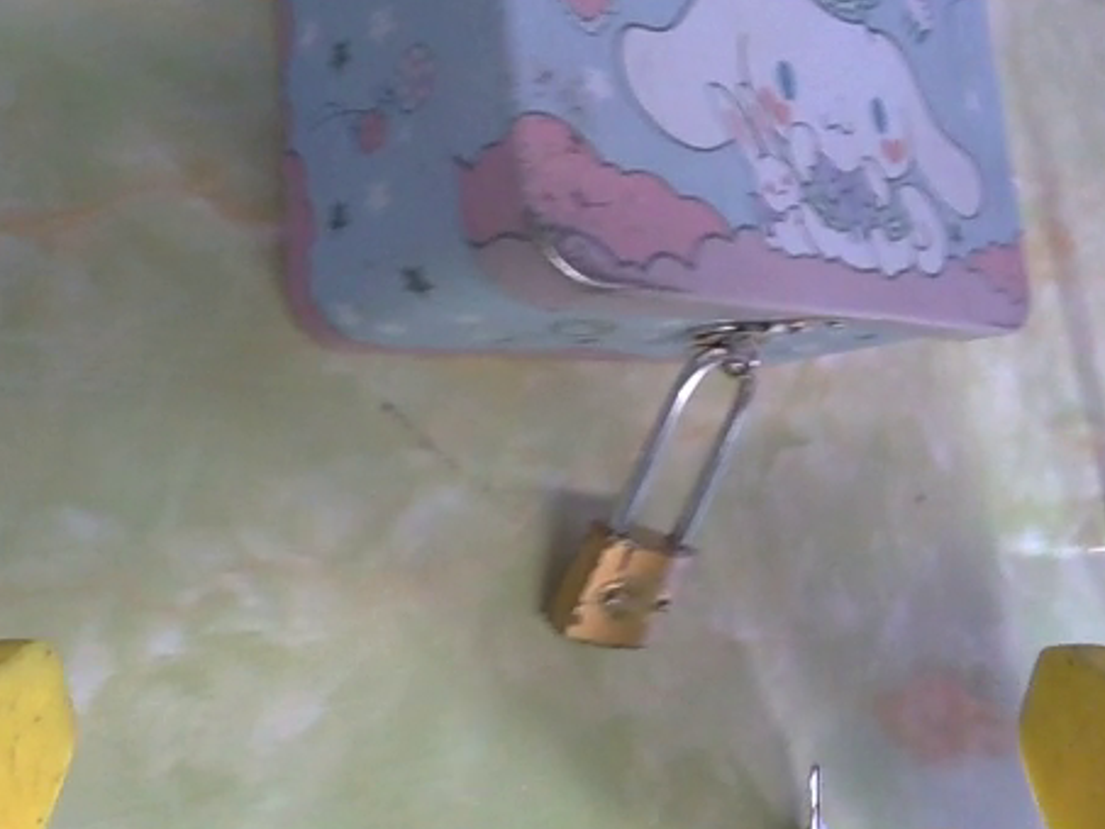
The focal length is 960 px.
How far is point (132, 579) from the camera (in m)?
0.16
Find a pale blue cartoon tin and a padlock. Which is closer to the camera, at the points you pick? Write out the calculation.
Pale blue cartoon tin: pixel (637, 54), depth: about 15.6 cm
Padlock: pixel (615, 588), depth: about 21.0 cm
Compare the depths: 15.6 < 21.0
Closer: pale blue cartoon tin
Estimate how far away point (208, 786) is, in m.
0.16
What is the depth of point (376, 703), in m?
0.19
